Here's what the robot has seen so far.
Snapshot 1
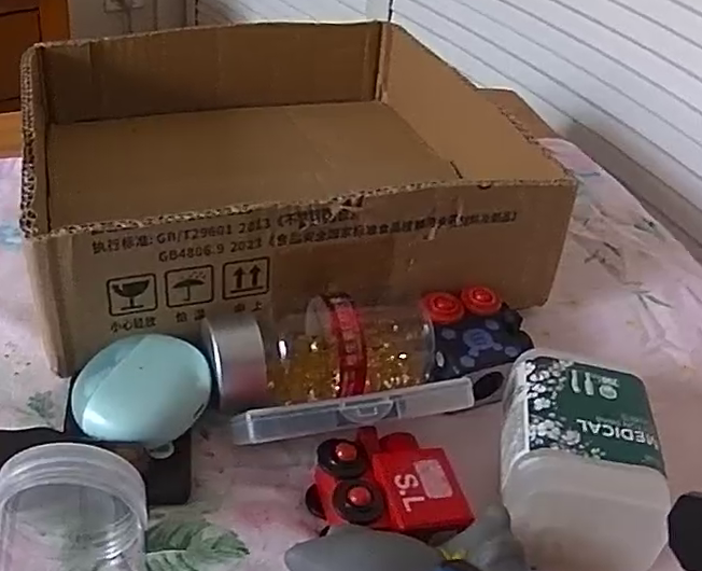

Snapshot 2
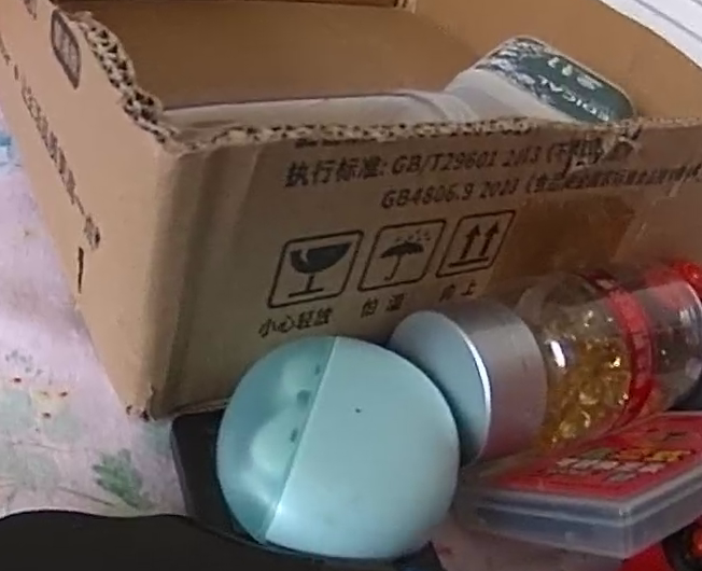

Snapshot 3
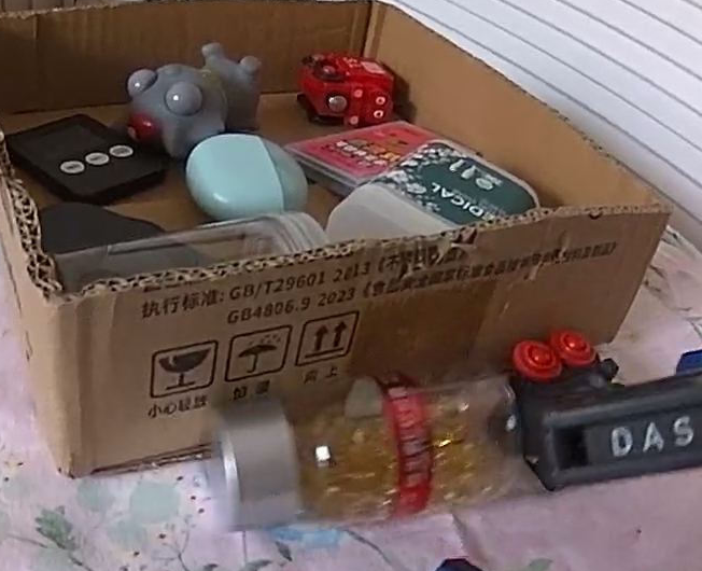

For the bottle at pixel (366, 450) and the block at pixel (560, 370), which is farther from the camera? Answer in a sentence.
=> Between the bottle at pixel (366, 450) and the block at pixel (560, 370), the more distant from the lens is the block.
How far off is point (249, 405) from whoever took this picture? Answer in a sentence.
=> Point (249, 405) sits 242 mm from the camera.
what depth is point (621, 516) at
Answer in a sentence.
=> From where the picture was taken, point (621, 516) is about 281 mm away.
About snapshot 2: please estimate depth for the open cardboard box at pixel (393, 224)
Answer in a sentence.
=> The z-distance from the camera to the open cardboard box at pixel (393, 224) is 179 mm.
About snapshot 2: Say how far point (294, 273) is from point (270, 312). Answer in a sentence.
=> Taking depth into account, point (294, 273) and point (270, 312) are 12 mm apart.
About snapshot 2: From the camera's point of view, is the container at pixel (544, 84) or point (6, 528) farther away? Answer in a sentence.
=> Of point (6, 528) and the container at pixel (544, 84), the more remote from the camera is the container at pixel (544, 84).
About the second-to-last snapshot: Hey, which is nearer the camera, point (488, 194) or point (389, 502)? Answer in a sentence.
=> Of point (488, 194) and point (389, 502), the one in front from the camera's view is point (389, 502).
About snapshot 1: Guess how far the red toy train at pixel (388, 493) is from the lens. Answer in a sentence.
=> Judging by eye, the red toy train at pixel (388, 493) is 274 mm from the camera.
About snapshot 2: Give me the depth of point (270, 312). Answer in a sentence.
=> The photo places point (270, 312) at a depth of 177 mm.
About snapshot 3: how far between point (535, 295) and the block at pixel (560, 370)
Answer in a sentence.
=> The distance of point (535, 295) from the block at pixel (560, 370) is about 30 mm.
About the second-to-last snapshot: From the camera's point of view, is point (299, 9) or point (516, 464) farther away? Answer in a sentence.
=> Comparing point (516, 464) with point (299, 9), the object at greater depth is point (299, 9).
